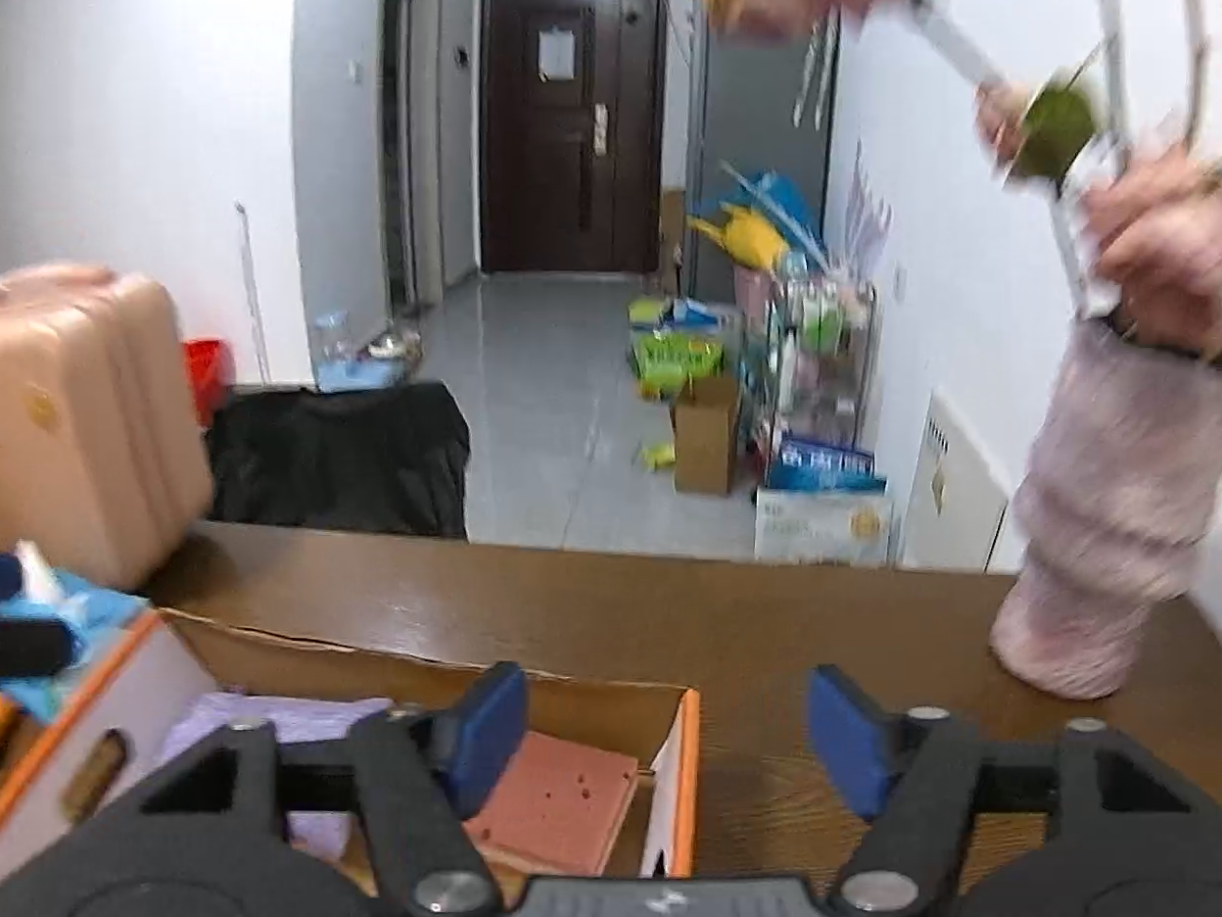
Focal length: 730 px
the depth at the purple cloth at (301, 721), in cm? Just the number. 34.2
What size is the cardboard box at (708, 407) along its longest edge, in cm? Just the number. 36.2
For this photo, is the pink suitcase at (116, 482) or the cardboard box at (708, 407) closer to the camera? pink suitcase
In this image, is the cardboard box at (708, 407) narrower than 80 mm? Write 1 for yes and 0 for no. 0
